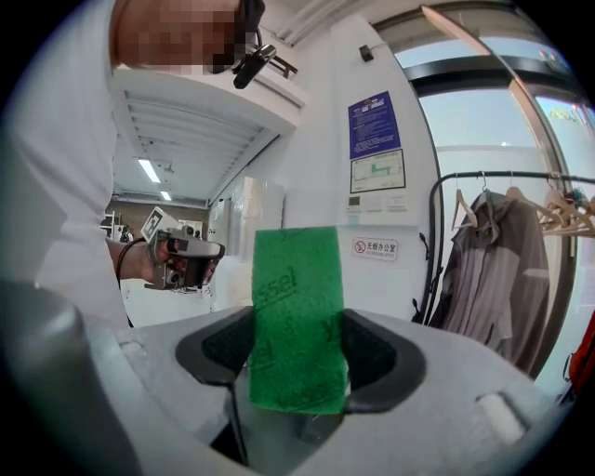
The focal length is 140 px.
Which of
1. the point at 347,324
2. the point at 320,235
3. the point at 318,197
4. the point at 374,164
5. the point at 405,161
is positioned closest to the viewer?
the point at 347,324

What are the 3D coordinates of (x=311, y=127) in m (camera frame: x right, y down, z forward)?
(0.125, -1.022, 1.105)

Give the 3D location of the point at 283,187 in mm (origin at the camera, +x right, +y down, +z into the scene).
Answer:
(-146, -478, 1281)

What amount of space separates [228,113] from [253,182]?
4.057ft

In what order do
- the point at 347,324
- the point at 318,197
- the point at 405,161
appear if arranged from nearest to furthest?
the point at 347,324
the point at 405,161
the point at 318,197

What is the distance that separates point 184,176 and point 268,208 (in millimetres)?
3425

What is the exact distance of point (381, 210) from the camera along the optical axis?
2.081ft

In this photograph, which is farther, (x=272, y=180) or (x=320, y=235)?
(x=272, y=180)

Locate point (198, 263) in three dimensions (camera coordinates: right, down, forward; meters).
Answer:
(-0.191, 0.050, 0.233)

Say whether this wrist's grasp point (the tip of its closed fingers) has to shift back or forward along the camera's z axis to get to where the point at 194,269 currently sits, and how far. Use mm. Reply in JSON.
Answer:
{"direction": "forward", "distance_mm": 127}

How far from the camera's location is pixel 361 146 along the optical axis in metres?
0.72

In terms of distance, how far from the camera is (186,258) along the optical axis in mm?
221

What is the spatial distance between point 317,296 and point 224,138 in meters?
2.61

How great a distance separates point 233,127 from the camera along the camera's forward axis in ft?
5.19

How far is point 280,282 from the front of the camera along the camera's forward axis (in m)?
0.10

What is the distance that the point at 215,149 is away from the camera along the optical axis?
6.683ft

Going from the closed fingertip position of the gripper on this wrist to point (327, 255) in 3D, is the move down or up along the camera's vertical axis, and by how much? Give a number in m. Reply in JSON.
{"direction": "up", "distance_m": 0.040}

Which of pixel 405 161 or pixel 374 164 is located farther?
pixel 374 164

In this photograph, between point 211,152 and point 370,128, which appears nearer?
point 370,128

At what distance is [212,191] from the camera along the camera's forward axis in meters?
4.13

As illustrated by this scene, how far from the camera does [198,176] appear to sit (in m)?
2.98

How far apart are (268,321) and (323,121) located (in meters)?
1.42

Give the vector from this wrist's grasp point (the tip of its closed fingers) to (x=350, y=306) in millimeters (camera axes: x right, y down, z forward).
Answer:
(318, 362, 663)

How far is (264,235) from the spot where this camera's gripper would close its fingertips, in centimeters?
5.8

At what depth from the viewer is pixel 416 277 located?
0.51 m

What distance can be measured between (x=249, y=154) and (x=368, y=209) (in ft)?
7.19

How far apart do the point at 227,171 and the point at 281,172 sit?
7.487 feet
